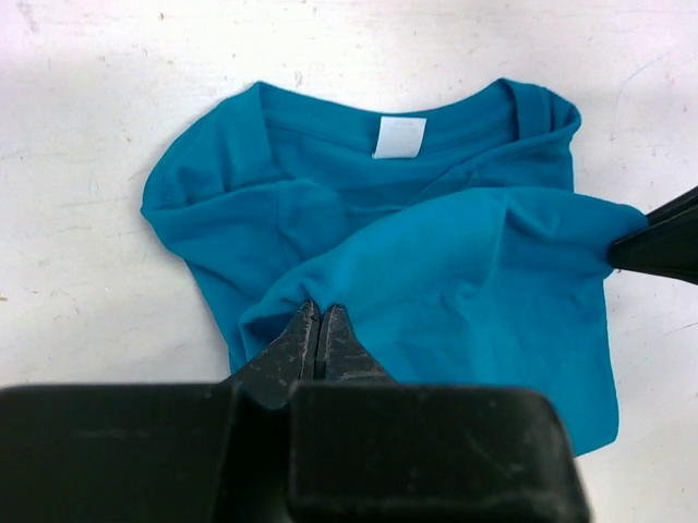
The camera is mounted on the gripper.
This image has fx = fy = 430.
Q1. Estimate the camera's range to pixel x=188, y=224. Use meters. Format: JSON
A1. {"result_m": 0.191}

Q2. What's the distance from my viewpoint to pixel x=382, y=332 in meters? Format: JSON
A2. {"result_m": 0.198}

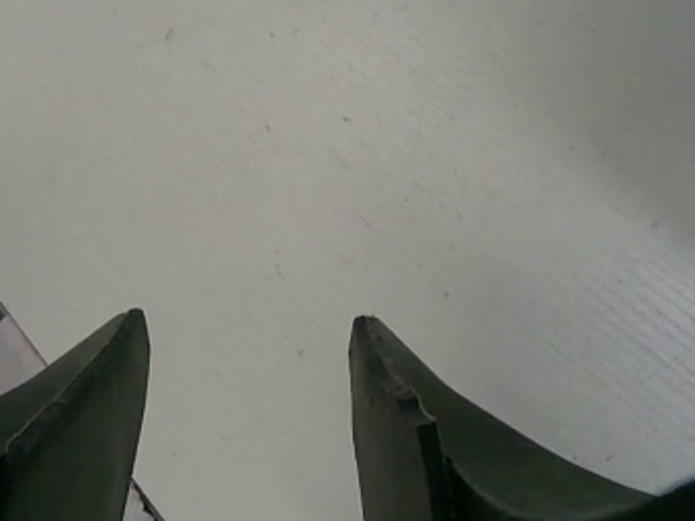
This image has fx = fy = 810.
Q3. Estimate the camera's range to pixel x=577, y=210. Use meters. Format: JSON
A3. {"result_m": 0.244}

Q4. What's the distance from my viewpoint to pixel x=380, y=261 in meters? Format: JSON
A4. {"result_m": 0.289}

